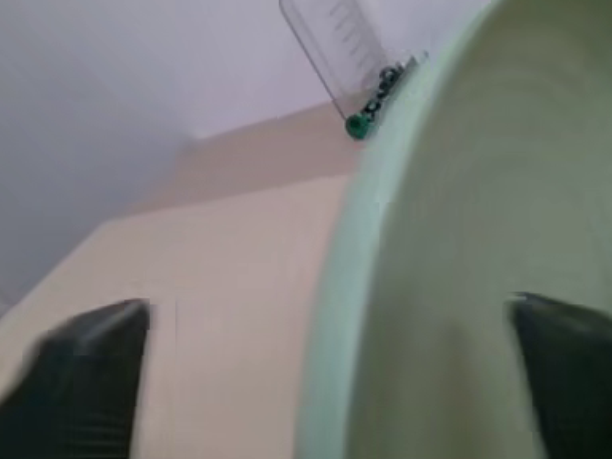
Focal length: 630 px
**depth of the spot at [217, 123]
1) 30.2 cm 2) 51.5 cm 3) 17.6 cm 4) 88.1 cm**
4

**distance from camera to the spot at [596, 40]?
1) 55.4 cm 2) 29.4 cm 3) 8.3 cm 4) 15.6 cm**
4

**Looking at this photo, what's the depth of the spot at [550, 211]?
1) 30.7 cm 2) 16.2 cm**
2

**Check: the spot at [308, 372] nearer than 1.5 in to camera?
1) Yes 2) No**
2

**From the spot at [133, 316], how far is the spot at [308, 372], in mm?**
27 mm

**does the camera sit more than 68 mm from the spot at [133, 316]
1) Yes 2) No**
1

